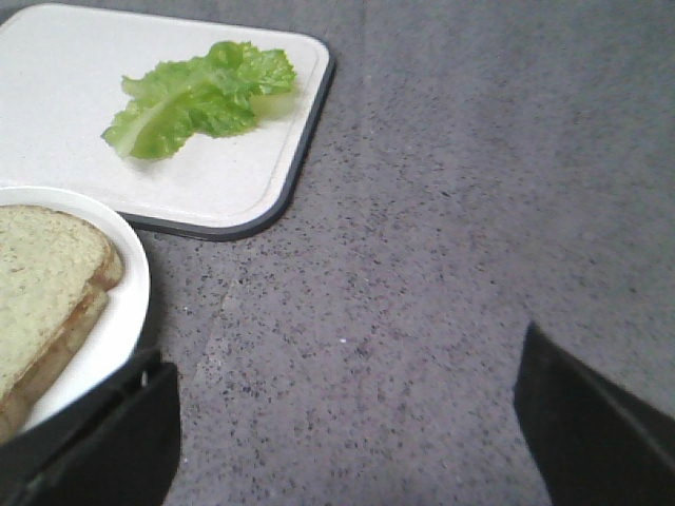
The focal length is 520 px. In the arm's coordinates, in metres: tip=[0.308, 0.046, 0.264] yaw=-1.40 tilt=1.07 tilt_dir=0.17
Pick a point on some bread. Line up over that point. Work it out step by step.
Bread: at (59, 264)
Spot straight below the gripper: below the picture
Gap right in the picture ≈ -0.155 m
Gap up in the picture ≈ 0.127 m
Picture right, in the arm's axes = (cos(yaw), sin(yaw)) = (cos(-1.40), sin(-1.40)) = (0.170, -0.985)
Picture up, in the arm's axes = (-sin(yaw), cos(yaw)) = (0.985, 0.170)
Move = gap right × picture right + gap up × picture up = -0.155 × (0.170, -0.985) + 0.127 × (0.985, 0.170) = (0.099, 0.174) m
Target = tip + move = (0.308, 0.046) + (0.099, 0.174) = (0.407, 0.220) m
Distance to move = √(0.099² + 0.174²) = 0.200 m
Lined up before moving (within 0.02 m)? 0.200 ≥ 0.02, so no
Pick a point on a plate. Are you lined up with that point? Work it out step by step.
Plate: at (111, 342)
Spot straight below the gripper: below the picture
Gap right in the picture ≈ -0.119 m
Gap up in the picture ≈ 0.086 m
Picture right, in the arm's axes = (cos(yaw), sin(yaw)) = (cos(-1.40), sin(-1.40)) = (0.170, -0.985)
Picture up, in the arm's axes = (-sin(yaw), cos(yaw)) = (0.985, 0.170)
Move = gap right × picture right + gap up × picture up = -0.119 × (0.170, -0.985) + 0.086 × (0.985, 0.170) = (0.064, 0.132) m
Target = tip + move = (0.308, 0.046) + (0.064, 0.132) = (0.372, 0.178) m
Distance to move = √(0.064² + 0.132²) = 0.147 m
Lined up (within 0.02 m)? 0.147 ≥ 0.02, so no
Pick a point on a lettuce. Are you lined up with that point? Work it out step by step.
Lettuce: at (203, 94)
Spot straight below the gripper: below the picture
Gap right in the picture ≈ -0.100 m
Gap up in the picture ≈ 0.282 m
Picture right, in the arm's axes = (cos(yaw), sin(yaw)) = (cos(-1.40), sin(-1.40)) = (0.170, -0.985)
Picture up, in the arm's axes = (-sin(yaw), cos(yaw)) = (0.985, 0.170)
Move = gap right × picture right + gap up × picture up = -0.100 × (0.170, -0.985) + 0.282 × (0.985, 0.170) = (0.261, 0.146) m
Target = tip + move = (0.308, 0.046) + (0.261, 0.146) = (0.569, 0.192) m
Distance to move = √(0.261² + 0.146²) = 0.299 m
Lined up (within 0.02 m)? 0.299 ≥ 0.02, so no
